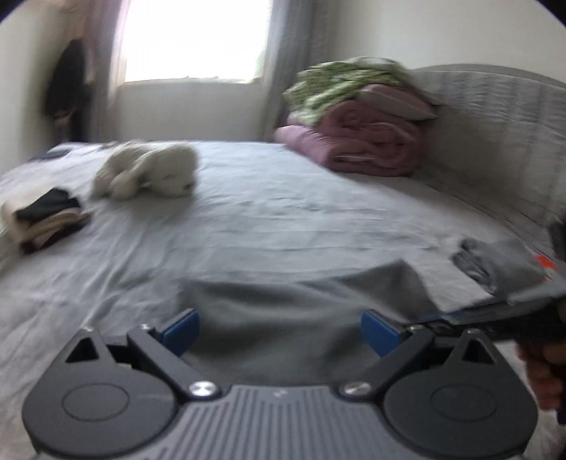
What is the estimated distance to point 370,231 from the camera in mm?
490

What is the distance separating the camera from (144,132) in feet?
6.896

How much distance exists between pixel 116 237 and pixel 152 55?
2610 millimetres

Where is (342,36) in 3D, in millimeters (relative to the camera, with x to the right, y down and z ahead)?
(600, -2031, 1865)

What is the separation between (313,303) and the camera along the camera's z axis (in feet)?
0.737

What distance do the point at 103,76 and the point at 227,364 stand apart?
265.4 cm

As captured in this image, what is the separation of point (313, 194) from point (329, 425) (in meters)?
0.643

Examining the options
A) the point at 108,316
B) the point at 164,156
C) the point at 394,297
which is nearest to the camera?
the point at 108,316

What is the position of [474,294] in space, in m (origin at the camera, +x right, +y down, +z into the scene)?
(0.302, 0.070, 0.326)

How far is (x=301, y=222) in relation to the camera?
492 millimetres

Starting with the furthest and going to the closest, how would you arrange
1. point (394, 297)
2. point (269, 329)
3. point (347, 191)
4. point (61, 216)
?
point (347, 191) → point (61, 216) → point (394, 297) → point (269, 329)

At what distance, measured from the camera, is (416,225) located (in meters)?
0.554

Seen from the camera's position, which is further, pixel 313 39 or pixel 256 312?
pixel 313 39

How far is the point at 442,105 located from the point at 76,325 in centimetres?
145.9

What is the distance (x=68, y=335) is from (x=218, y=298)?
0.518ft

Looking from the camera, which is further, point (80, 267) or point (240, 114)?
point (240, 114)

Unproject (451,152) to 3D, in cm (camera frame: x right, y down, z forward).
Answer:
(72.9, -41.1, 90.2)

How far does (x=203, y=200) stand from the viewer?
0.533 m

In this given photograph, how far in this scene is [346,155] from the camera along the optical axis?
38.50 inches

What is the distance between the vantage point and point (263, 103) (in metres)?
2.205

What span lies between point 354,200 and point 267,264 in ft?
1.294

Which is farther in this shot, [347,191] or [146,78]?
[146,78]

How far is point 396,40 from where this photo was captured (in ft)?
4.072
